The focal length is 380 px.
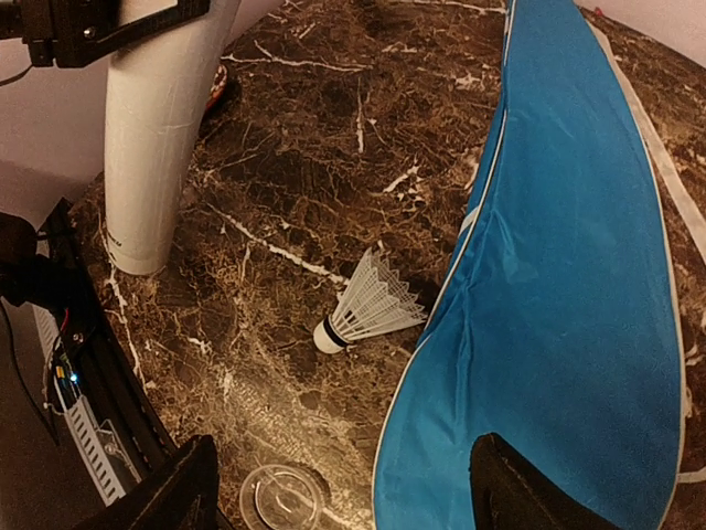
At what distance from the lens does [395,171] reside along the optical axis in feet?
1.10

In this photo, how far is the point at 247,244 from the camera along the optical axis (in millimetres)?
354

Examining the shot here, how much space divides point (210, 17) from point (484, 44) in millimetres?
343

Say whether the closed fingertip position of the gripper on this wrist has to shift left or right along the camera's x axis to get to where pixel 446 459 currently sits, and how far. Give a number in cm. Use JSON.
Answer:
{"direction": "right", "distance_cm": 6.9}

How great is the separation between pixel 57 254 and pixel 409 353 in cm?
50.8

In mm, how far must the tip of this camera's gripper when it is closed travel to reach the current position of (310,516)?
204

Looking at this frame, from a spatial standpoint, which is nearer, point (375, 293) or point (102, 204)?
point (375, 293)

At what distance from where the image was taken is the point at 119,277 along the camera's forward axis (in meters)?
0.40

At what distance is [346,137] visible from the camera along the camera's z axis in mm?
370

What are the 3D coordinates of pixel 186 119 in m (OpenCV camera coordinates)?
(-0.098, -0.092, 0.214)

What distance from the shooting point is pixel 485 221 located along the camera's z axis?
26.8cm

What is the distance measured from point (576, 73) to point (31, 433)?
76.3cm

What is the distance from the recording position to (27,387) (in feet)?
1.27

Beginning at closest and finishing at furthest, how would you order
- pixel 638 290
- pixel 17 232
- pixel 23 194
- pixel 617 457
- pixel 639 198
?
1. pixel 617 457
2. pixel 638 290
3. pixel 639 198
4. pixel 17 232
5. pixel 23 194

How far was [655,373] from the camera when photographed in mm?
191

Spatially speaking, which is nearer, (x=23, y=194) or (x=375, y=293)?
(x=375, y=293)

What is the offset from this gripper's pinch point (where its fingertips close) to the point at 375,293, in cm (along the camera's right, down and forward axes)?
(2.1, -3.4, 14.9)

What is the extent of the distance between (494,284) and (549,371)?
0.07m

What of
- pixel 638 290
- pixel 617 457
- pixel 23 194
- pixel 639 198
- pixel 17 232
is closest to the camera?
pixel 617 457

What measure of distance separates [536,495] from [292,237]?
0.30m

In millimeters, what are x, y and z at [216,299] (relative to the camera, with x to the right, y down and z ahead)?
(-118, 32, 341)

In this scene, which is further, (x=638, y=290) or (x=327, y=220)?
(x=327, y=220)

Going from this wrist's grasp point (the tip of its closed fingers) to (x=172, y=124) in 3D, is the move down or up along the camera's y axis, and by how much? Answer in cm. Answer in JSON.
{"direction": "up", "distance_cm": 14.0}

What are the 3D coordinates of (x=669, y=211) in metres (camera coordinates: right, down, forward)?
(0.283, -0.047, 0.241)

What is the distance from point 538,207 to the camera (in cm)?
25.8

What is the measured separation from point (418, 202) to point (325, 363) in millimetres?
154

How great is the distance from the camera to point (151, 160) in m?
0.23
